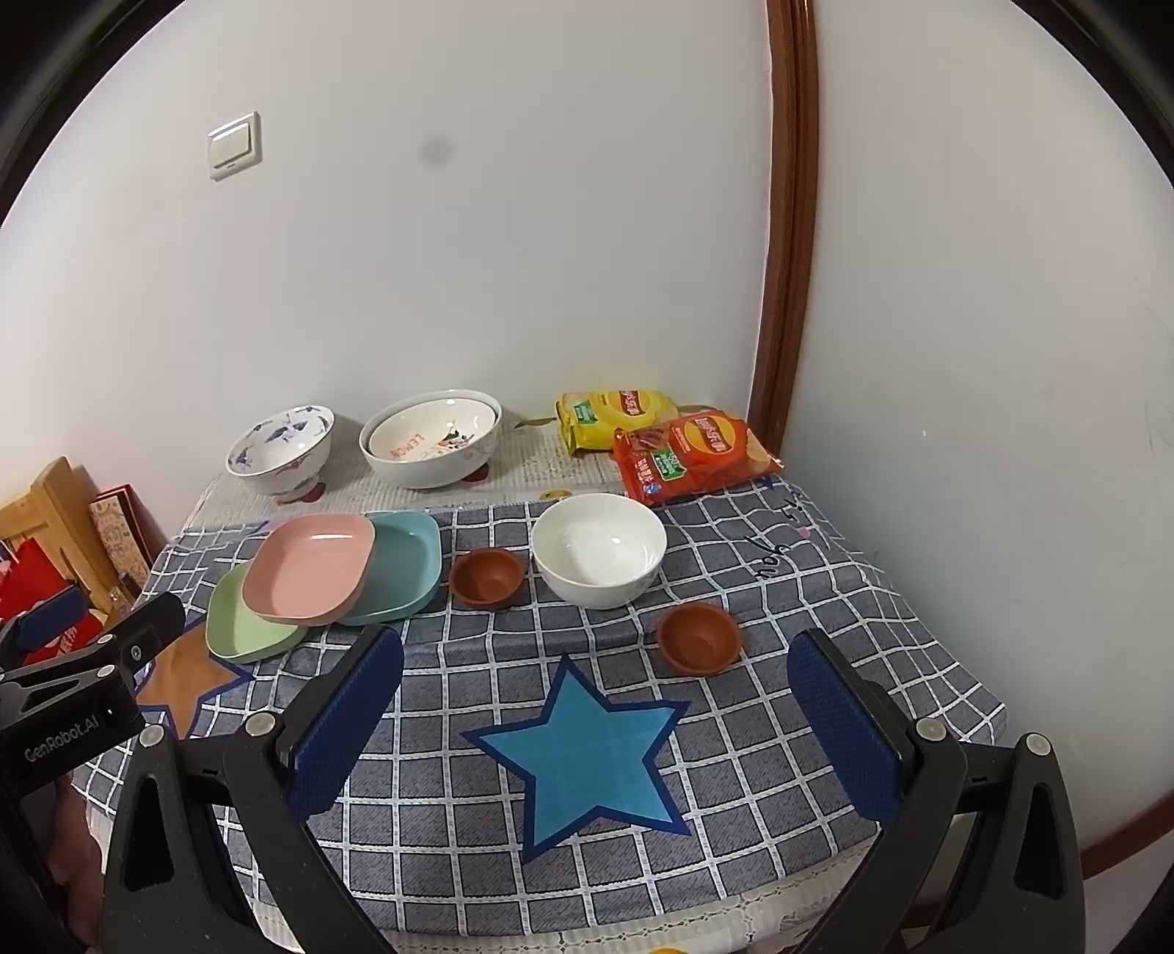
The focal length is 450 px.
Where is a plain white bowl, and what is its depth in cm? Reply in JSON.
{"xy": [599, 547], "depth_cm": 44.3}
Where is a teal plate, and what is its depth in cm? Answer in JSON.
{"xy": [404, 566], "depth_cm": 44.3}
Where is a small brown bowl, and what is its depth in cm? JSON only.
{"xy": [486, 577], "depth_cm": 42.7}
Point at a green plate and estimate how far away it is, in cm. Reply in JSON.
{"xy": [239, 624], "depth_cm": 36.2}
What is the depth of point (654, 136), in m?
0.474
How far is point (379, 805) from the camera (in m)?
0.249
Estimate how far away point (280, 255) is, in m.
0.454
